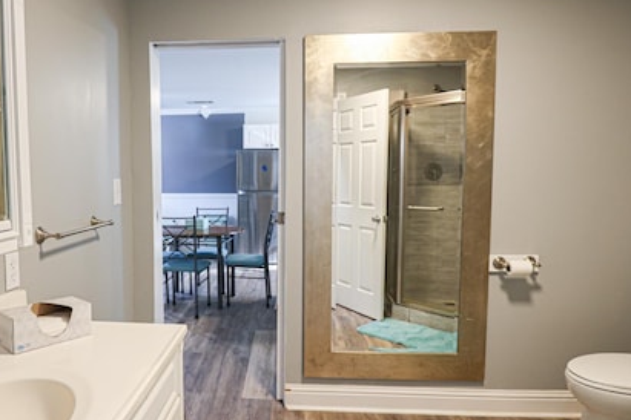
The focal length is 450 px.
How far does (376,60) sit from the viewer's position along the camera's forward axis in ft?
7.56

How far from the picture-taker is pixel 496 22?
7.82 ft

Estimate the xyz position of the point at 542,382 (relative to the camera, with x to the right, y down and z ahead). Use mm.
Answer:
(1156, 904, 2541)

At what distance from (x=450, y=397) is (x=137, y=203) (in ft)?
6.45

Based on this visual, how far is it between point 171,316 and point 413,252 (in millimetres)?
2312

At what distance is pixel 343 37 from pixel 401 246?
1.12 metres

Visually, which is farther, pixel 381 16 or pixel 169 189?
pixel 169 189

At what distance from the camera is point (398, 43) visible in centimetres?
231

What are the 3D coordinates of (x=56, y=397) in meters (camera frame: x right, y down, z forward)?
(-0.58, 0.42, 0.92)

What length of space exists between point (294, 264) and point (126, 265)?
2.90 ft

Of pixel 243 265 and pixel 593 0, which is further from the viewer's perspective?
pixel 243 265

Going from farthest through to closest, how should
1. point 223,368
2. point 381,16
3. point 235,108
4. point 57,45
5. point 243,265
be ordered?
point 235,108
point 243,265
point 223,368
point 381,16
point 57,45

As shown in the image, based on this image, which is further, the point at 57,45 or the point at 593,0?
the point at 593,0

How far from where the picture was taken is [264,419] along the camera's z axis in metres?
2.27

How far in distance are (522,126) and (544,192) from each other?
351 mm

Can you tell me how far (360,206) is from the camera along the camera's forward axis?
2412 mm

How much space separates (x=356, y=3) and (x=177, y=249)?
2891 mm

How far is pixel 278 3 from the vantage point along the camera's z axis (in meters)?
2.28

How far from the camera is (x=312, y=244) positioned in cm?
236

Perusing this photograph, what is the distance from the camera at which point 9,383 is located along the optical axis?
914 mm

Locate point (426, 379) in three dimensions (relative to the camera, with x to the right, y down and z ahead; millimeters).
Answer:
(561, 897, 2470)

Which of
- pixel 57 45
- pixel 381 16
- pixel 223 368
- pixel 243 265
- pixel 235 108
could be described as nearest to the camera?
pixel 57 45

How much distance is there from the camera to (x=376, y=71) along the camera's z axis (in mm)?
2346
